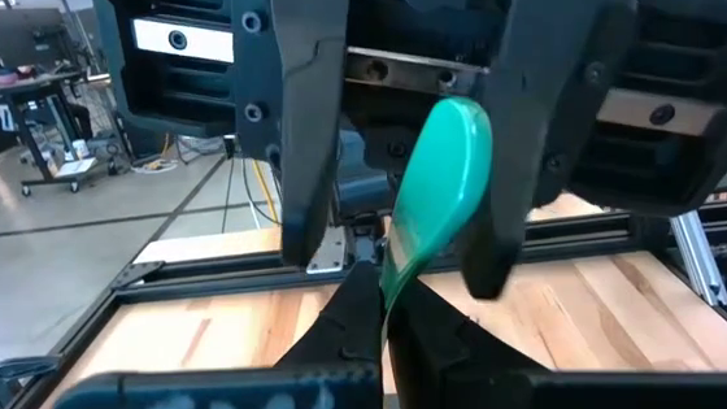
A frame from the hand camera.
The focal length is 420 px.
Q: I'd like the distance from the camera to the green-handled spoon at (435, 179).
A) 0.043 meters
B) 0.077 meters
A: B) 0.077 meters
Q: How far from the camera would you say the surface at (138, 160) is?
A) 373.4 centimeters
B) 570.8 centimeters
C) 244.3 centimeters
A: A) 373.4 centimeters
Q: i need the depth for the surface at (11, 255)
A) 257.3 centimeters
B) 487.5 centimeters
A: A) 257.3 centimeters
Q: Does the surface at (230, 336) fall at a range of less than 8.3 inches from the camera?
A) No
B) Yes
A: A) No
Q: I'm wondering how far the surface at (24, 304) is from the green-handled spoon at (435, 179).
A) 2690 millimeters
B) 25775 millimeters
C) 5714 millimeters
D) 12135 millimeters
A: A) 2690 millimeters
